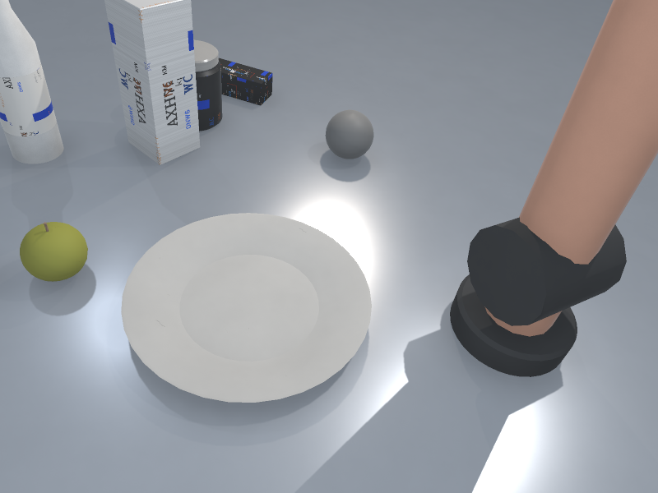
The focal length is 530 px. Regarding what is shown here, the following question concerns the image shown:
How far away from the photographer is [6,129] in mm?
632

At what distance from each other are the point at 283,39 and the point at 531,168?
20.98 inches

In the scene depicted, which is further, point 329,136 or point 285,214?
point 329,136

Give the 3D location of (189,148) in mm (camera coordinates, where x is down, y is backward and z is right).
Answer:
(-132, -712, -187)

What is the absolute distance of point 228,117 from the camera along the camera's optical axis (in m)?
0.793

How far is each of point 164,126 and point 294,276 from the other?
0.263m

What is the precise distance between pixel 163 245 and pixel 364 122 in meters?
0.315

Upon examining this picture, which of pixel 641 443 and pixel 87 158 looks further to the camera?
pixel 87 158

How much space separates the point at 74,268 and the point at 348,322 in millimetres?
272

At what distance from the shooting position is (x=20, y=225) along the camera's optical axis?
58.3cm

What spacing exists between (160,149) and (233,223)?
6.37 inches

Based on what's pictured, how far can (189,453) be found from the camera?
42.3 centimetres

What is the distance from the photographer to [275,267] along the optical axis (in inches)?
22.67

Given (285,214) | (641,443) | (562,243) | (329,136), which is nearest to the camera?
(562,243)

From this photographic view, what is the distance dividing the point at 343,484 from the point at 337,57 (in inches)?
30.75

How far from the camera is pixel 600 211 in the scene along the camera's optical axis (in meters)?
0.403

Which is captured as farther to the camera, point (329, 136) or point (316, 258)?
point (329, 136)

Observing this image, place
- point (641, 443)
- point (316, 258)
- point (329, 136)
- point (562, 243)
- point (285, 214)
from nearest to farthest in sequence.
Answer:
point (562, 243) → point (641, 443) → point (316, 258) → point (285, 214) → point (329, 136)

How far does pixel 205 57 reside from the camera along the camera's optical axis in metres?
0.694

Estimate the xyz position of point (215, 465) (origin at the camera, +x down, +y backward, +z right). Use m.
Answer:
(0.173, -0.419, -0.089)

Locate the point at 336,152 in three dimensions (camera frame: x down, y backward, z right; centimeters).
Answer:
(-12.8, -72.3, 1.1)

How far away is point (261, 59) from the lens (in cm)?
94.4

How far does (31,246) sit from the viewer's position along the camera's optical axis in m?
0.496
